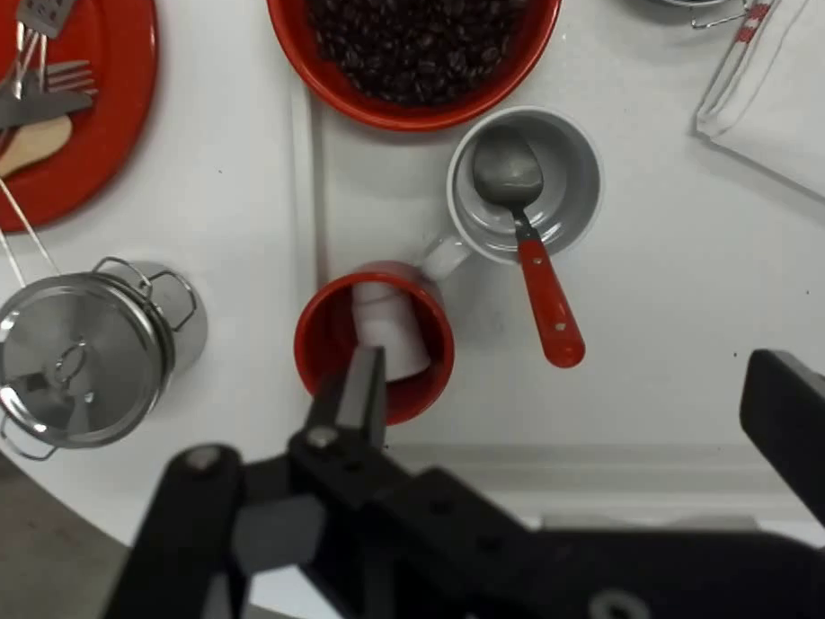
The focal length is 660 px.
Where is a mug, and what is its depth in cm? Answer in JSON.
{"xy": [563, 213], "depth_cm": 37.9}
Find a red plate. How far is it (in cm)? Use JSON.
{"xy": [107, 38], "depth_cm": 42.3}
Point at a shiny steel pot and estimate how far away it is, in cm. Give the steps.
Position in the image: (99, 330)
Endpoints: (69, 274), (124, 436)
Apparent span = √((124 − 69)² + (436 − 274)²) = 171 px
Real span ≈ 9.5 cm
Depth = focal length × real span ÷ apparent span = 660 × 9.5 ÷ 171 = 36.7 cm
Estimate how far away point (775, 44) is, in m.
0.383
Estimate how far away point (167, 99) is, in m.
0.433
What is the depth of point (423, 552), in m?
0.086
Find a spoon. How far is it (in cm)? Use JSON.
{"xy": [43, 137], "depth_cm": 43.0}
